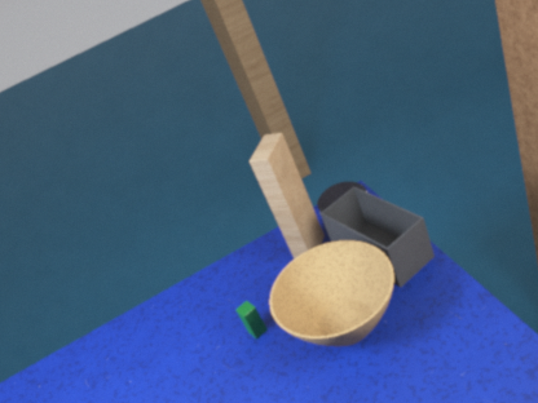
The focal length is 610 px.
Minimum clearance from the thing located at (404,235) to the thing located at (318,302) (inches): 0.3
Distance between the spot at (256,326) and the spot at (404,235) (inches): 9.5
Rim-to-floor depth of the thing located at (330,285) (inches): 2.8
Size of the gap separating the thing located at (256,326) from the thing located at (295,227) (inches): 4.7
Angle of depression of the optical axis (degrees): 34
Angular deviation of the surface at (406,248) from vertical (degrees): 0
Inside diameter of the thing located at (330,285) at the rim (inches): 6.3
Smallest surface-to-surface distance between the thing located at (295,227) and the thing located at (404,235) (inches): 1.0
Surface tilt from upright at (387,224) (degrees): 0
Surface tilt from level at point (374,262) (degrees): 64
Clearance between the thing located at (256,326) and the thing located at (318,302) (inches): 1.7
